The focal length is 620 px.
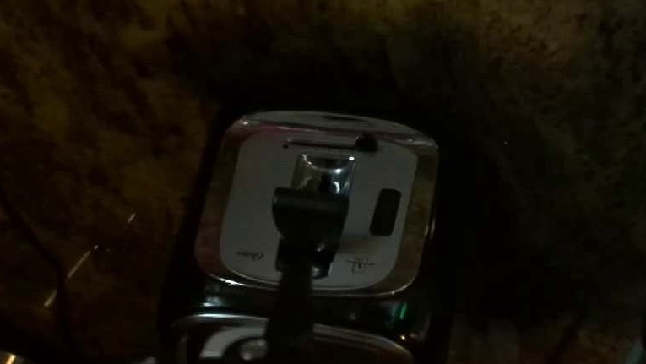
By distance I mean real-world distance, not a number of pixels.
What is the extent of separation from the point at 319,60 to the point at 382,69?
0.04m

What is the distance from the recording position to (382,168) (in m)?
0.36

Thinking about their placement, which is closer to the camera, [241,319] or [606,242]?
[241,319]

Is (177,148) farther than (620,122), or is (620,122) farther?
(177,148)

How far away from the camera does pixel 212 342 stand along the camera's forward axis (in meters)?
0.29

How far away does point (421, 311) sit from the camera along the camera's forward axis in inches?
11.82

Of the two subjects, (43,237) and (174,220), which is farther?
(43,237)

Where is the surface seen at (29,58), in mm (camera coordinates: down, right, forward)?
(-84, -200, 444)

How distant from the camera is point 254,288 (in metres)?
0.30

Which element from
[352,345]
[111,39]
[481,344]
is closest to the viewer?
[352,345]

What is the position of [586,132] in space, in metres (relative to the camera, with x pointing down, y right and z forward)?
(-0.033, 0.175, 0.406)

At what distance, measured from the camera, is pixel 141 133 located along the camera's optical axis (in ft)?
1.54

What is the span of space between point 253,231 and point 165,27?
16.5cm

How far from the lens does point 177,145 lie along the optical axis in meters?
0.47

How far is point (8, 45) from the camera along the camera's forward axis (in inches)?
17.31

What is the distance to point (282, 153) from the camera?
36.6 centimetres

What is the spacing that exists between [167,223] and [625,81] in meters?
0.36

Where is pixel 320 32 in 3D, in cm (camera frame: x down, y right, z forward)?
(-9.3, -0.1, 39.6)

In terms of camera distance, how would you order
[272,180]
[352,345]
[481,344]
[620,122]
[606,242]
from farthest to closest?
[481,344], [606,242], [620,122], [272,180], [352,345]

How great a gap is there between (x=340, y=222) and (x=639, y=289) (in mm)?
314

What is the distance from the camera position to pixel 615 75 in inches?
14.92

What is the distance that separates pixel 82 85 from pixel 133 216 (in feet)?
0.40

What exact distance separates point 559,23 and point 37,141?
1.256 feet
